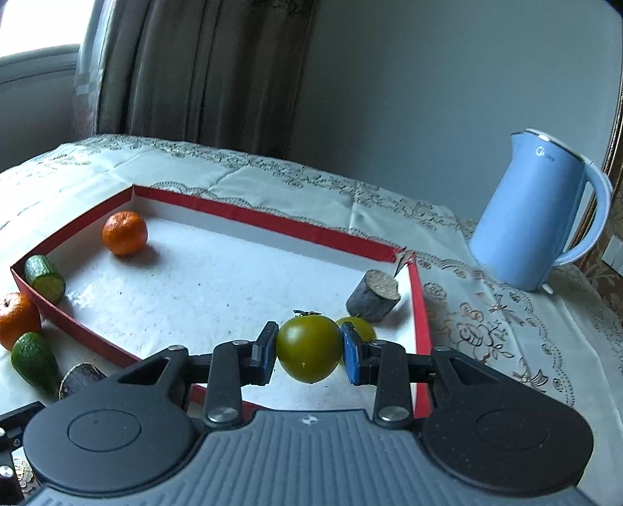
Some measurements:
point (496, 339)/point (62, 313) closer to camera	point (62, 313)
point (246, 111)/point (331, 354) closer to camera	point (331, 354)
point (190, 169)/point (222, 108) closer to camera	point (190, 169)
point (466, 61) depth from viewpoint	77.5 centimetres
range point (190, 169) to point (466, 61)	103.0 centimetres
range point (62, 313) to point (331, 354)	15.7 centimetres
